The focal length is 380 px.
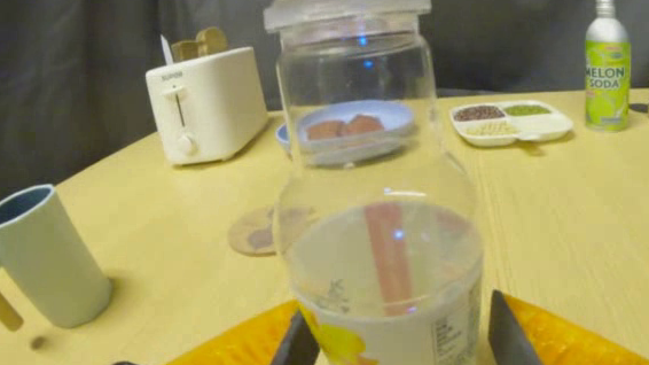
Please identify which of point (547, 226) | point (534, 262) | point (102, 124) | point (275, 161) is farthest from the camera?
point (102, 124)

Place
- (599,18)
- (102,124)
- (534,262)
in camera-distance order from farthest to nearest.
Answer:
(102,124)
(599,18)
(534,262)

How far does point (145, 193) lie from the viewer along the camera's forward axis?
503 mm

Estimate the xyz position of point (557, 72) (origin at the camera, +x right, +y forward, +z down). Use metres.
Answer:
(0.500, 0.670, -0.274)

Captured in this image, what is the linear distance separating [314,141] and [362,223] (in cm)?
2.6

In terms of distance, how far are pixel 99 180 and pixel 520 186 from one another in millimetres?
675

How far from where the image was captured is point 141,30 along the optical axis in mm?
886

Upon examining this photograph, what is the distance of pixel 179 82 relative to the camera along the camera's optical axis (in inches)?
19.91

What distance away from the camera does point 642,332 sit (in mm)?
136

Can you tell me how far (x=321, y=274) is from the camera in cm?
9.8

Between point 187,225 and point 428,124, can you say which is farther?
point 187,225

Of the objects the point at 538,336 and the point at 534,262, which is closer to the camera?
the point at 538,336

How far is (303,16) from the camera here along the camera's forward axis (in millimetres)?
80

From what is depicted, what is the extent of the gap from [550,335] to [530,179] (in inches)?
10.48

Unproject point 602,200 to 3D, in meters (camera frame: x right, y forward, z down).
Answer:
(0.237, 0.260, 0.023)

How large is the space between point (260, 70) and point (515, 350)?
999 millimetres

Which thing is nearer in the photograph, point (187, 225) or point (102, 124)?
point (187, 225)

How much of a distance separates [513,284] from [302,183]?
18.2 centimetres

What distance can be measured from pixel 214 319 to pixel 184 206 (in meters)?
0.230

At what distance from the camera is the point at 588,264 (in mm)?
201

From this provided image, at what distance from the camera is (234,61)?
578 millimetres

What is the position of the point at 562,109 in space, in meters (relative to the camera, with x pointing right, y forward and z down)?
(0.350, 0.468, -0.123)

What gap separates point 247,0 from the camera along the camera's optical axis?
0.901 m
